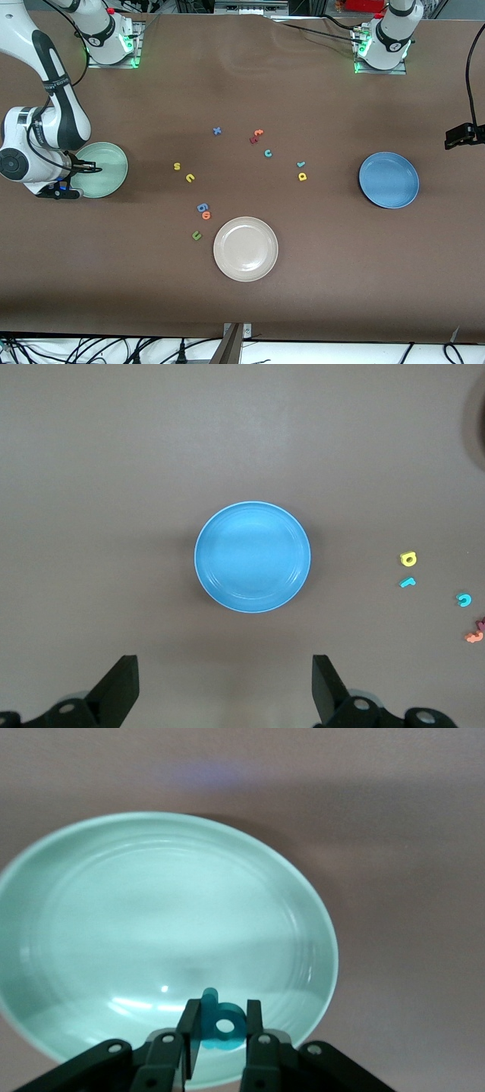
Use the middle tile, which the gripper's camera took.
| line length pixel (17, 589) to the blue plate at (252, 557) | 43.8cm |
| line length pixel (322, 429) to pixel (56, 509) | 46.7cm |
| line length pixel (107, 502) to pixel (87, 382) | 18.6cm |
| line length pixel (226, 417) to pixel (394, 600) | 44.3cm |
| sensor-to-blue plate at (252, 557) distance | 52.2cm |
